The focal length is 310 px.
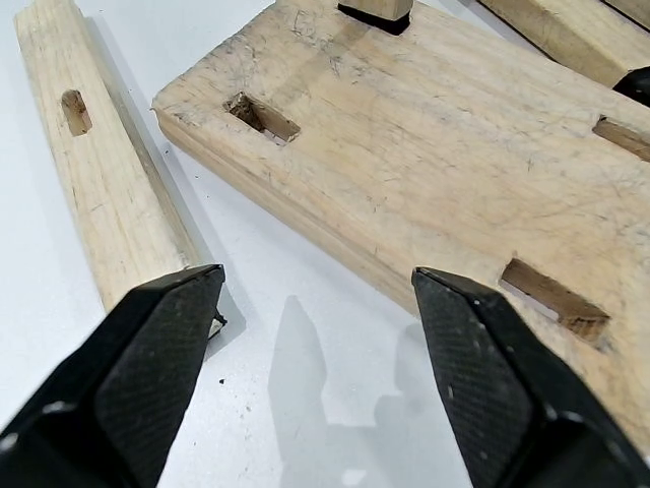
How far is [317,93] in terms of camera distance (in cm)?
14.8

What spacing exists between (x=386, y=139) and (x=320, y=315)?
0.276 feet

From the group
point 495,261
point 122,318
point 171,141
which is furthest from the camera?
point 171,141

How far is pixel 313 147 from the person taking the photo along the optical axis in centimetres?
13.5

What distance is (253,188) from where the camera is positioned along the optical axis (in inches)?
5.79

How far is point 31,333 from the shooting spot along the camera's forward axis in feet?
0.45

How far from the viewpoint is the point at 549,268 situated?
0.378 feet

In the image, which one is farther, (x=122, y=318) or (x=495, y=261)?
(x=495, y=261)

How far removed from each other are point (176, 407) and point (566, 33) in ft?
0.85

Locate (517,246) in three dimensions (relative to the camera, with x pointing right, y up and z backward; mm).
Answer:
(73, 5, -118)

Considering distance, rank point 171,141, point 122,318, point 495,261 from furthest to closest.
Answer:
1. point 171,141
2. point 495,261
3. point 122,318

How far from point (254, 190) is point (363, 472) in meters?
0.13

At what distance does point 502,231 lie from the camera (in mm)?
121

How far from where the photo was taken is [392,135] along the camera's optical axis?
0.14 m

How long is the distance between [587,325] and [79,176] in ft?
0.72

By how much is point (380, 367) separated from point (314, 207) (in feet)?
0.24

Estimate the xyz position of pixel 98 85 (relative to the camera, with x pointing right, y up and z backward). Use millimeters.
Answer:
(-120, 91, -161)

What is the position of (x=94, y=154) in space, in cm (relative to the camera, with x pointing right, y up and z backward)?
(-10.9, 5.0, -14.5)

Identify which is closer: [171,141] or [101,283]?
[101,283]

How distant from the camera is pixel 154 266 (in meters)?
0.12

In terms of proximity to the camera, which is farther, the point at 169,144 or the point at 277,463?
the point at 169,144

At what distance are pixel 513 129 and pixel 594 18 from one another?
0.386ft

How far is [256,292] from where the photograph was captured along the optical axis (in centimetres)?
14.4
